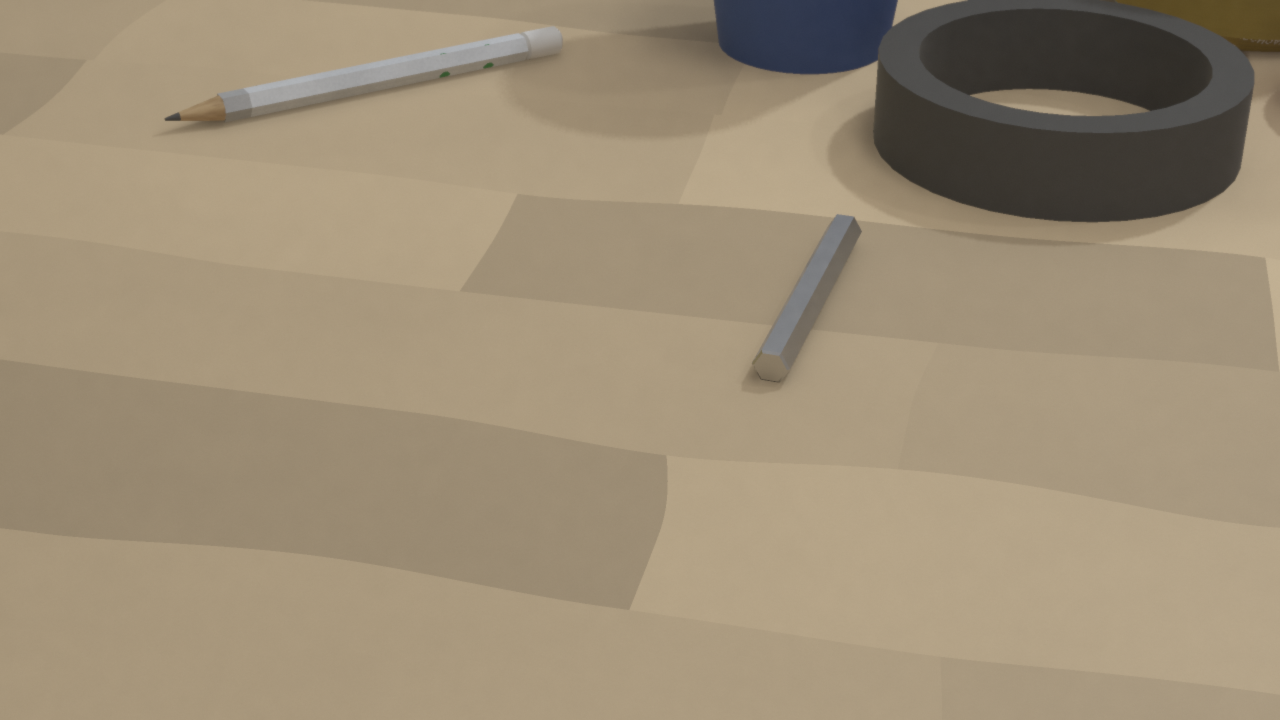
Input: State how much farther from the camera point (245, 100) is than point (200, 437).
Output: 13.9 cm
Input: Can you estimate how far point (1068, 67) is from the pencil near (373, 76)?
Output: 19.5 cm
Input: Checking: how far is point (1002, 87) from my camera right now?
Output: 59.7 cm
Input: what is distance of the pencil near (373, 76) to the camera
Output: 58.8 cm
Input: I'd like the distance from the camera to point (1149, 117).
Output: 52.0 cm
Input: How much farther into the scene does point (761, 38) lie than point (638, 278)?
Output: 10.9 cm
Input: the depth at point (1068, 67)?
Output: 59.3 cm
